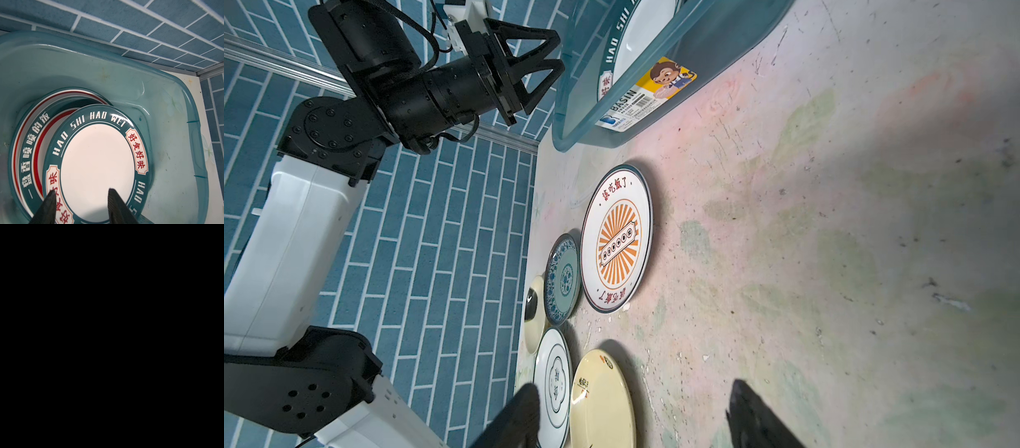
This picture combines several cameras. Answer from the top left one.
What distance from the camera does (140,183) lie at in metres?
0.23

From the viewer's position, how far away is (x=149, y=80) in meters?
0.26

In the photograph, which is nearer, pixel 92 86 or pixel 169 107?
pixel 92 86

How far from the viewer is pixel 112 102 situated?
27.2 cm

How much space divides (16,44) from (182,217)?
34.6cm

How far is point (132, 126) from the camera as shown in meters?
0.23

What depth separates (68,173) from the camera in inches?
6.08

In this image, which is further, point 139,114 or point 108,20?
point 139,114

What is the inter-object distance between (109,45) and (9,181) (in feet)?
0.95

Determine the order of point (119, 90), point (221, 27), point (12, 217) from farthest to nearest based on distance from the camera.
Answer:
1. point (221, 27)
2. point (119, 90)
3. point (12, 217)

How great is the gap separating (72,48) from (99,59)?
0.130ft

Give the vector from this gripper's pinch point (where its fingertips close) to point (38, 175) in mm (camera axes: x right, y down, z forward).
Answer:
(-67, 17, 46)

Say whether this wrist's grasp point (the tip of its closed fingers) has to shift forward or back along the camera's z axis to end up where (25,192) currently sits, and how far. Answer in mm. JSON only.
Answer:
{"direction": "forward", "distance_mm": 31}

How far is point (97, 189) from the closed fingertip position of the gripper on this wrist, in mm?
105

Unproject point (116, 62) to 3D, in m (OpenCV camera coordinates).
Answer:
(0.004, -0.064, 0.187)

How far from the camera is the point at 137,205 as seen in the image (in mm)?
215

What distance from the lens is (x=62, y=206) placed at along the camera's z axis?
5.52 inches

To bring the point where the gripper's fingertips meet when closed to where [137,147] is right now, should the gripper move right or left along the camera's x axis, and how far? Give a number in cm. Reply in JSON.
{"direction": "right", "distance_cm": 6.6}

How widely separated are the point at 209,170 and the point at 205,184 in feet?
0.94

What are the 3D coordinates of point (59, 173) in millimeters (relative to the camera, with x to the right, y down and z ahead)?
(-67, 73, 145)

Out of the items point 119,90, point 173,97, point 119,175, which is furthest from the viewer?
point 173,97

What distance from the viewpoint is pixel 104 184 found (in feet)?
0.62

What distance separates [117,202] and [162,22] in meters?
0.29

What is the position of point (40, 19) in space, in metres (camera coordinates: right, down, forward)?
(-0.110, -0.133, 0.180)

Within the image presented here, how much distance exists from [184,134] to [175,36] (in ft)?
0.65

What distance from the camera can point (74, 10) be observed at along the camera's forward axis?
18.6 cm

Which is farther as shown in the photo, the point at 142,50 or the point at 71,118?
the point at 142,50
